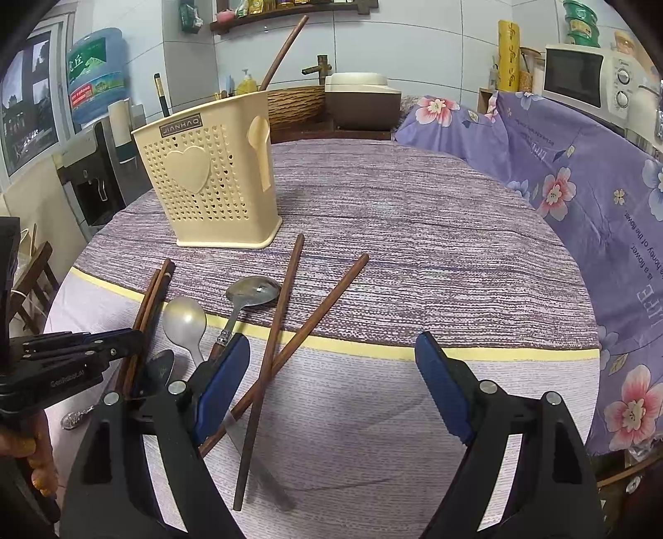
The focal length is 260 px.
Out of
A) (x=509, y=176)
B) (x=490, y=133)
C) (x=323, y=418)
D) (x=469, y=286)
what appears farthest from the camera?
(x=509, y=176)

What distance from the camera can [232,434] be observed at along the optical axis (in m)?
0.124

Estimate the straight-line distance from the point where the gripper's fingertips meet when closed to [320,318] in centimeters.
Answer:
6.2

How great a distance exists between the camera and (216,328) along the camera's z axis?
7.35 inches

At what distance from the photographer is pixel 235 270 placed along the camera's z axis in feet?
0.780

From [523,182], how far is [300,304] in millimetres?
841

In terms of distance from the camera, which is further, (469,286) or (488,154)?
(488,154)

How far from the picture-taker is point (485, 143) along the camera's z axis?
62.8 centimetres

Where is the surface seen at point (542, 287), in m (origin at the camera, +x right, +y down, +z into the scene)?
(0.209, 0.020, 0.190)

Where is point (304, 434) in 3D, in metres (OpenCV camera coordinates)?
(-0.016, 0.098, 0.126)

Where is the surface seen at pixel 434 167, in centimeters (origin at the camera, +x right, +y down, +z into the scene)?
(18.6, -18.1, 41.0)

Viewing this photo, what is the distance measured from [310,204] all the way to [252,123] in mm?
149

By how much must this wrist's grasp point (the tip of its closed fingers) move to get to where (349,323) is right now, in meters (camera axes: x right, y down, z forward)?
(0.011, 0.005, 0.058)

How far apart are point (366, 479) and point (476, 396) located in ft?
0.290

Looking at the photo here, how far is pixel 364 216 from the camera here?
29.3 cm

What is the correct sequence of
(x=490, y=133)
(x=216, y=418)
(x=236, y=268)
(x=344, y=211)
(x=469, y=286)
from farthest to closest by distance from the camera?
(x=490, y=133) → (x=344, y=211) → (x=236, y=268) → (x=469, y=286) → (x=216, y=418)

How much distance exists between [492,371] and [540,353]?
2.11 inches

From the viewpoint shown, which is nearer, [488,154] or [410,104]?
[488,154]

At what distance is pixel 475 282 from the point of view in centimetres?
20.4

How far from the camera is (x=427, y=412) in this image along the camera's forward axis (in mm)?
129

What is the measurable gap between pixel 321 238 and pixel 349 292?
8.1 cm

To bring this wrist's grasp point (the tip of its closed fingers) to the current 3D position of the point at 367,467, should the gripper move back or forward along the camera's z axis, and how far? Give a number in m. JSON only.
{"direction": "back", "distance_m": 0.021}

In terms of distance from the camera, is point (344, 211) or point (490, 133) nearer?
point (344, 211)

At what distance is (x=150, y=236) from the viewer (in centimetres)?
30.3

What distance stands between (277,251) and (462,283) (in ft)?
0.595

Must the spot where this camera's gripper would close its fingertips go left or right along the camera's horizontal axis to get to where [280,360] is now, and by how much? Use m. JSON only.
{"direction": "left", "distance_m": 0.036}

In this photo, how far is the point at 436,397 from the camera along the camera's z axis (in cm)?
8.1
